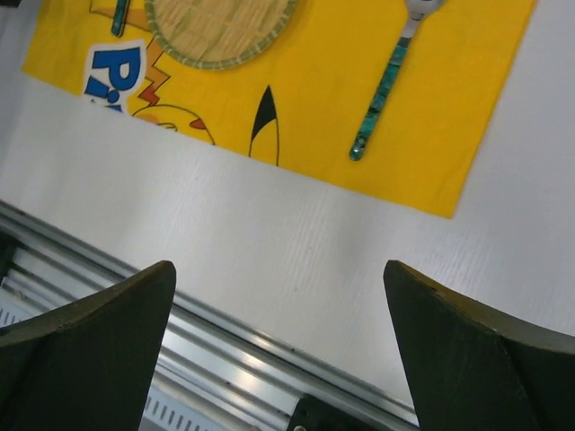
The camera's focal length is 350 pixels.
aluminium rail pixel:
<225, 350>
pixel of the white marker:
no white marker in view
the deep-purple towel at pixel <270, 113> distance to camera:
no deep-purple towel in this image
